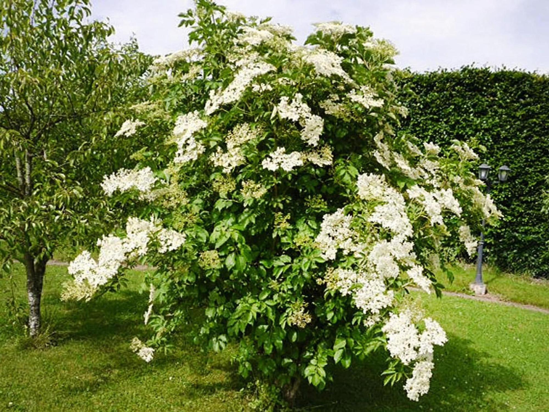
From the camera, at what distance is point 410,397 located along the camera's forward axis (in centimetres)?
287

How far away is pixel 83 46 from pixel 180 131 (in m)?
2.67

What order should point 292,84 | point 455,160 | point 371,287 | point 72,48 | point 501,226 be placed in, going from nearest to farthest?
1. point 371,287
2. point 292,84
3. point 455,160
4. point 72,48
5. point 501,226

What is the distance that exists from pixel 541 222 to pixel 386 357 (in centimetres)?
629

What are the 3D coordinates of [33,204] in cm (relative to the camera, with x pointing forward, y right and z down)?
(452, -234, -2)

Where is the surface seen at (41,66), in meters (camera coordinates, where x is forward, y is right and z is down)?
(5.11, -2.56, -1.53)

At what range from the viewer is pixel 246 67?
11.7 ft

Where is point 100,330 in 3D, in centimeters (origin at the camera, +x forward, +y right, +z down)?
(650, -242, 173)

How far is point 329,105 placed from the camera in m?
3.57

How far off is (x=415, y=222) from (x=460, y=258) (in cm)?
872

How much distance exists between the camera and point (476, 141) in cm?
446

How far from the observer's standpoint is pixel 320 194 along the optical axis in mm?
3643

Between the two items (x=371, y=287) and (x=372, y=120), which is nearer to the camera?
(x=371, y=287)

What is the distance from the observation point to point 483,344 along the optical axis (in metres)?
6.76

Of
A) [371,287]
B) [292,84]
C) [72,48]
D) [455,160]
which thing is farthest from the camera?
[72,48]

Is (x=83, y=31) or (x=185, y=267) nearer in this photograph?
(x=185, y=267)

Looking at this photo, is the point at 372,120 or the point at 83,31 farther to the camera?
the point at 83,31

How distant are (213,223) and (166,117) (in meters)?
1.10

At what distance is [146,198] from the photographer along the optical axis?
389cm

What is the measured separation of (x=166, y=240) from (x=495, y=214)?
2.90m

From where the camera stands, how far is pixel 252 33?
3.71 meters

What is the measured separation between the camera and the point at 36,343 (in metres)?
5.75

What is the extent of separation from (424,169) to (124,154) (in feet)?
10.8
